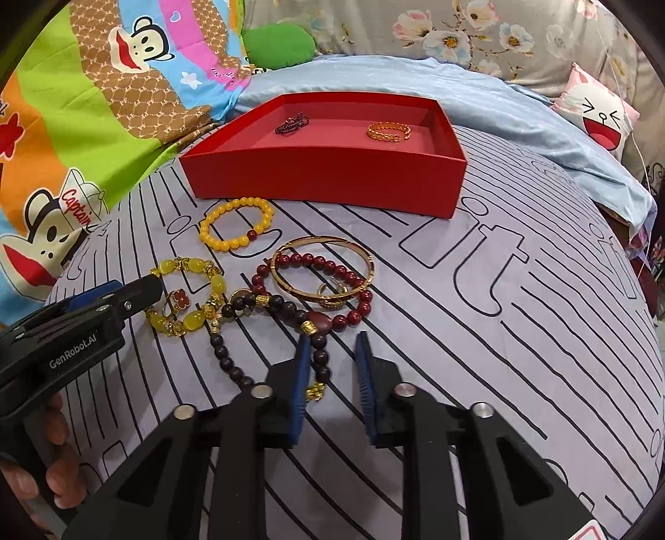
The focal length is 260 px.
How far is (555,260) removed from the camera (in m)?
0.150

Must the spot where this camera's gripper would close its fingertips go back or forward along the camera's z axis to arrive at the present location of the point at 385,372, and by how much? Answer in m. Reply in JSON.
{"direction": "back", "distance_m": 0.039}

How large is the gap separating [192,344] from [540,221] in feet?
0.967

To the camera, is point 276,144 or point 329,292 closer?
point 329,292

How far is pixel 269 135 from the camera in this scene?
12.51 inches

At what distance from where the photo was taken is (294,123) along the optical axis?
315 mm

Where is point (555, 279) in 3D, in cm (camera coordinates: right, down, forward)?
(16.4, 0.0, 13.9)

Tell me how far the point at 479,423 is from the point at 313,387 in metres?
0.075

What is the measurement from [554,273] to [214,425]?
8.81 inches

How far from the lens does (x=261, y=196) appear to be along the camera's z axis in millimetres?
205

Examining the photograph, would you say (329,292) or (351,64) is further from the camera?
(351,64)

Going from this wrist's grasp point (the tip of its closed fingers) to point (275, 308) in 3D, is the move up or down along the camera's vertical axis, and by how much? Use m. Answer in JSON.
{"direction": "up", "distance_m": 0.022}

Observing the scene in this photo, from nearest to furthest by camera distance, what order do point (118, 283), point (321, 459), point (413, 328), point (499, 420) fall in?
point (499, 420) < point (321, 459) < point (413, 328) < point (118, 283)

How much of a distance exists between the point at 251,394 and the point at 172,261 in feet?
0.478

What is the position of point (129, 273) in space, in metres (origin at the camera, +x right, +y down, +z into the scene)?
(-0.175, -0.005, 0.170)

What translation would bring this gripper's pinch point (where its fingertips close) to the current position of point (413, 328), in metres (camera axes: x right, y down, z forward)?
(0.041, -0.011, 0.002)

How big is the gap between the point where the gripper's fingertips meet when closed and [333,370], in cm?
1.2

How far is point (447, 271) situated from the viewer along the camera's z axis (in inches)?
5.95

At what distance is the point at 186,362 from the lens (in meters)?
0.125

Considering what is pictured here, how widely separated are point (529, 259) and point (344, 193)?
151mm

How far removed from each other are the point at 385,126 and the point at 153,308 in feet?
1.132

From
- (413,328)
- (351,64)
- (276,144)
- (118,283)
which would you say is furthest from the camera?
(351,64)

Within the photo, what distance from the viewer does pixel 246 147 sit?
28.3 centimetres

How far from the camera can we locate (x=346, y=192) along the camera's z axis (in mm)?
184

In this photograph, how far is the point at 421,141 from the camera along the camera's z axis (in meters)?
0.277

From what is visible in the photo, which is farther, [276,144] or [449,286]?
[276,144]

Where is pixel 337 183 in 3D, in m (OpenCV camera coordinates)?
(0.003, -0.070, 0.178)
